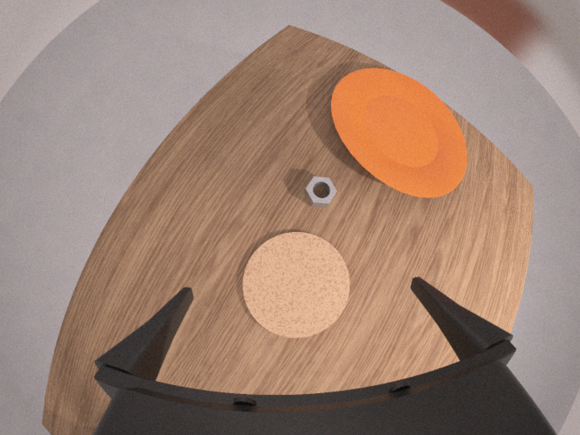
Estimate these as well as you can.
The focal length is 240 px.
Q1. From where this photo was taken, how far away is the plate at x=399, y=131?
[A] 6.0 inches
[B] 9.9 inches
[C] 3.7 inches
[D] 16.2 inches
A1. [B] 9.9 inches

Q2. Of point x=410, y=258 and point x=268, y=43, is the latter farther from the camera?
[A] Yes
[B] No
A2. [A] Yes

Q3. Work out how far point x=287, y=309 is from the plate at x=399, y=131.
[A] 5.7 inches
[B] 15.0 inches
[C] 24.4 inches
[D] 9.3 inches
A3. [D] 9.3 inches

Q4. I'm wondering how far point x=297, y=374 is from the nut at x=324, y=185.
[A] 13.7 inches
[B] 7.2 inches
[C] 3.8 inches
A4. [B] 7.2 inches

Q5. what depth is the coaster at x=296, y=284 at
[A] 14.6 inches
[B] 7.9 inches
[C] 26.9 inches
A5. [B] 7.9 inches

